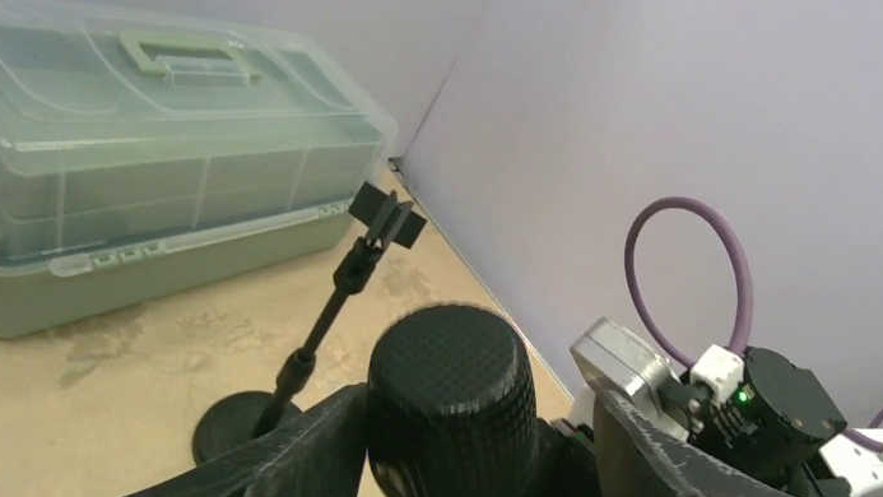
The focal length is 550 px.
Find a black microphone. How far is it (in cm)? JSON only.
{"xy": [451, 394], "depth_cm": 11.2}
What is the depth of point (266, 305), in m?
0.649
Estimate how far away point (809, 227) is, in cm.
66.2
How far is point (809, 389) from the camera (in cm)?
29.8
